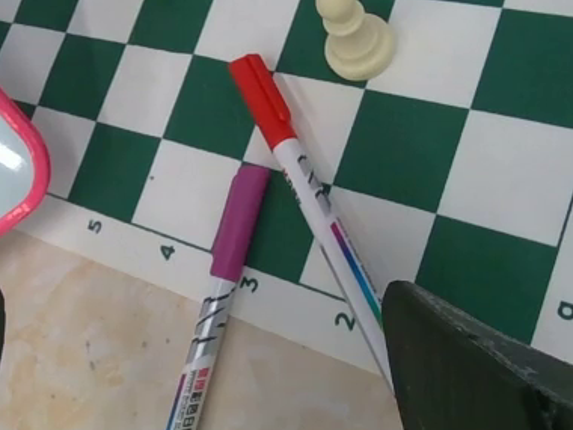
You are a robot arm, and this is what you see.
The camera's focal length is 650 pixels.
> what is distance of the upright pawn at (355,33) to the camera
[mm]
222 mm.
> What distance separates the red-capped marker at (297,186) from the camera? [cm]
22.8 cm.
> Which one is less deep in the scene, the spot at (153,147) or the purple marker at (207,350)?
The purple marker at (207,350).
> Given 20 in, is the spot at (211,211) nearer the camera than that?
Yes.
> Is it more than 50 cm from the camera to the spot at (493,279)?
No.
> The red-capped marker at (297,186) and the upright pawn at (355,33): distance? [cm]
5.5 cm.
